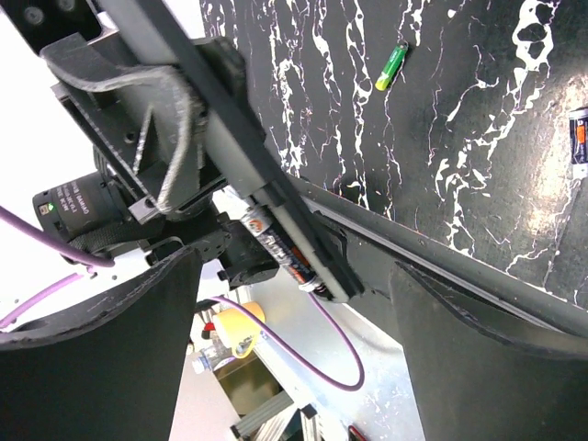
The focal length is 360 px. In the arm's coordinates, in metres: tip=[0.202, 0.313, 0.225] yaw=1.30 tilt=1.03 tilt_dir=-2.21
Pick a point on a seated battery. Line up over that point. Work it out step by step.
Seated battery: pixel (275, 243)
Spot straight below the gripper: (296, 269)
Gap right in the image ~ -0.006 m
Gap up in the image ~ 0.012 m
Image right, in the arm's axes = (cos(yaw), sin(yaw)) = (cos(1.30), sin(1.30)) = (0.267, 0.964)
Image up, in the arm's axes = (-sin(yaw), cos(yaw)) = (-0.964, 0.267)
Move = gap right * image right + gap up * image up = -0.006 * (0.267, 0.964) + 0.012 * (-0.964, 0.267) = (-0.013, -0.003) m
New position = tip + move = (0.202, 0.313) + (-0.013, -0.003) = (0.189, 0.310) m
Length of the move = sqrt((-0.013)**2 + (-0.003)**2) = 0.013 m
Lined up before moving (within 0.02 m)? 0.013 < 0.02, so yes
